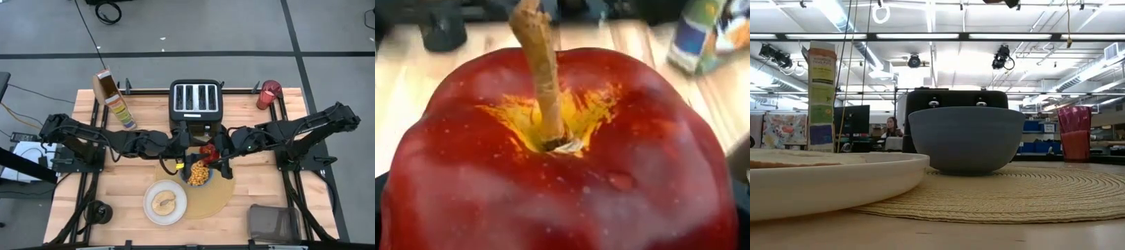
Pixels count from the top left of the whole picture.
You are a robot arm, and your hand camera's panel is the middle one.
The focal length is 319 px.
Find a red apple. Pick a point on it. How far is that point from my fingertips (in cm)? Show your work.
Where the fingertips would meet: at (548, 157), depth ~ 10.9 cm
Red apple: at (555, 171), depth ~ 5.8 cm
Forward = object depth - fingertip depth = 5.8 - 10.9 = -5.1 cm
Right of the fingertips ~ -0.4 cm
Down from the fingertips ~ -0.6 cm
Straight-line distance = sqrt(forward**2 + right**2 + down**2) = sqrt((-5.1)**2 + (-0.4)**2 + (-0.6)**2) = 5.2 cm
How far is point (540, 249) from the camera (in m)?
0.050
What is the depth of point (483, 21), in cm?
62.7
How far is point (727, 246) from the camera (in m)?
0.059
